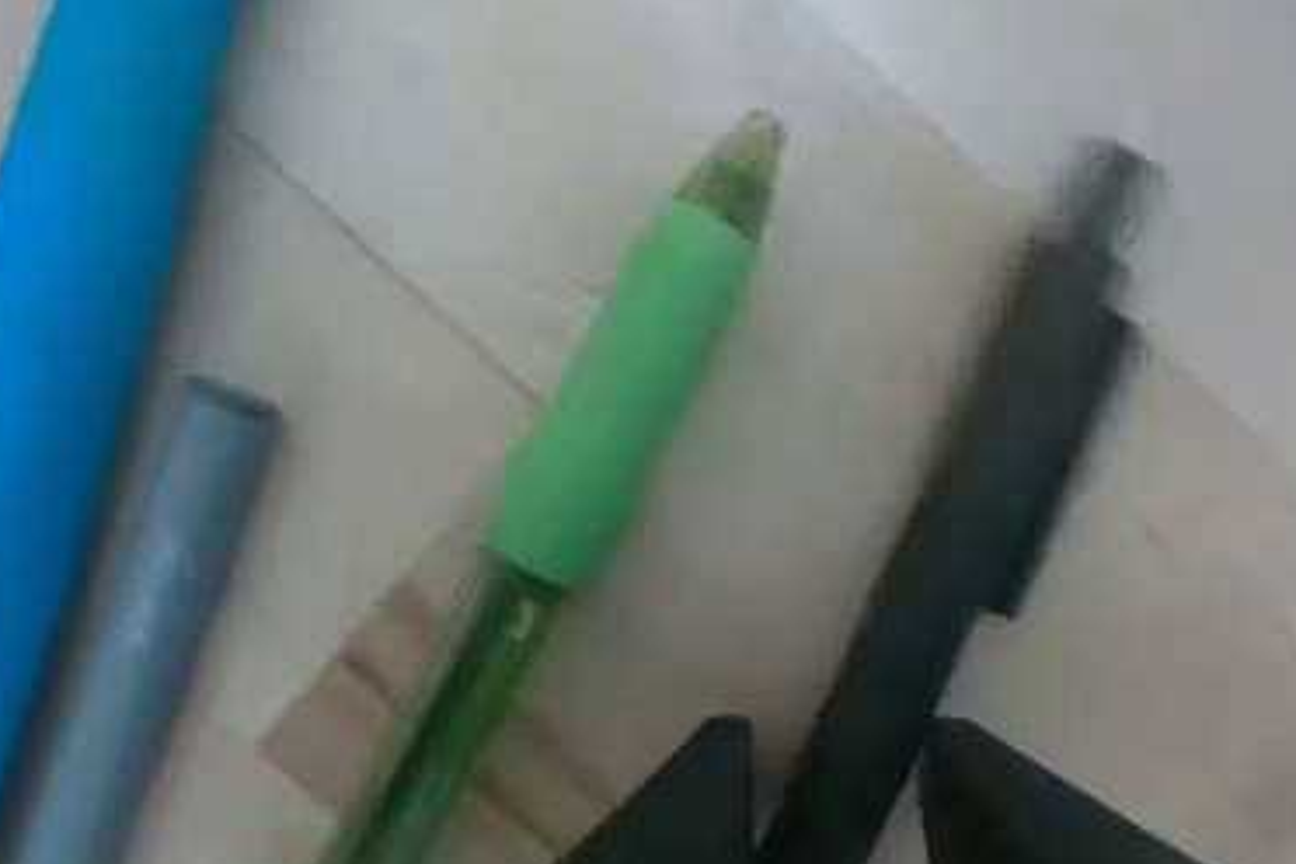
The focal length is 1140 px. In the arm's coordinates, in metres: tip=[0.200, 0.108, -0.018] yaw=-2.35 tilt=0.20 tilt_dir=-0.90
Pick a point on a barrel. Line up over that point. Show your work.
Barrel: at (841, 775)
Where the gripper would land: (845, 765)
Gap right in the picture ≈ 0.000 m
Gap up in the picture ≈ 0.000 m
Picture right, in the arm's axes = (cos(yaw), sin(yaw)) = (cos(-2.35), sin(-2.35)) = (-0.703, -0.711)
Picture up, in the arm's axes = (-sin(yaw), cos(yaw)) = (0.711, -0.703)
Move = gap right × picture right + gap up × picture up = 0.000 × (-0.703, -0.711) + 0.000 × (0.711, -0.703) = (0.000, 0.000) m
Goal = tip + move = (0.200, 0.108) + (0.000, 0.000) = (0.200, 0.108) m
Distance to move = √(0.000² + 0.000²) = 0.000 m
Lined up to begin with (within 0.02 m)? 0.000 < 0.02, so yes
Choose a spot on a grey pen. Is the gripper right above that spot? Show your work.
Grey pen: at (141, 667)
Where the gripper would land: (845, 765)
Gap right in the picture ≈ -0.065 m
Gap up in the picture ≈ 0.010 m
Picture right, in the arm's axes = (cos(yaw), sin(yaw)) = (cos(-2.35), sin(-2.35)) = (-0.703, -0.711)
Picture up, in the arm's axes = (-sin(yaw), cos(yaw)) = (0.711, -0.703)
Move = gap right × picture right + gap up × picture up = -0.065 × (-0.703, -0.711) + 0.010 × (0.711, -0.703) = (0.053, 0.039) m
Goal = tip + move = (0.200, 0.108) + (0.053, 0.039) = (0.253, 0.147) m
Distance to move = √(0.053² + 0.039²) = 0.066 m
Lined up (within 0.02 m)? 0.066 ≥ 0.02, so no
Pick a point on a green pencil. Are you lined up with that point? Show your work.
Green pencil: at (555, 492)
Where the gripper would land: (845, 765)
Gap right in the picture ≈ -0.026 m
Gap up in the picture ≈ 0.026 m
Picture right, in the arm's axes = (cos(yaw), sin(yaw)) = (cos(-2.35), sin(-2.35)) = (-0.703, -0.711)
Picture up, in the arm's axes = (-sin(yaw), cos(yaw)) = (0.711, -0.703)
Move = gap right × picture right + gap up × picture up = -0.026 × (-0.703, -0.711) + 0.026 × (0.711, -0.703) = (0.037, 0.000) m
Goal = tip + move = (0.200, 0.108) + (0.037, 0.000) = (0.237, 0.108) m
Distance to move = √(0.037² + 0.000²) = 0.037 m
Lined up (within 0.02 m)? 0.037 ≥ 0.02, so no
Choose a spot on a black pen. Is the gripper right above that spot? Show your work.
Black pen: at (991, 461)
Where the gripper would land: (845, 765)
Gap right in the picture ≈ 0.014 m
Gap up in the picture ≈ 0.029 m
Picture right, in the arm's axes = (cos(yaw), sin(yaw)) = (cos(-2.35), sin(-2.35)) = (-0.703, -0.711)
Picture up, in the arm's axes = (-sin(yaw), cos(yaw)) = (0.711, -0.703)
Move = gap right × picture right + gap up × picture up = 0.014 × (-0.703, -0.711) + 0.029 × (0.711, -0.703) = (0.011, -0.030) m
Goal = tip + move = (0.200, 0.108) + (0.011, -0.030) = (0.211, 0.078) m
Distance to move = √(0.011² + (-0.030)²) = 0.032 m
Lined up (within 0.02 m)? 0.032 ≥ 0.02, so no
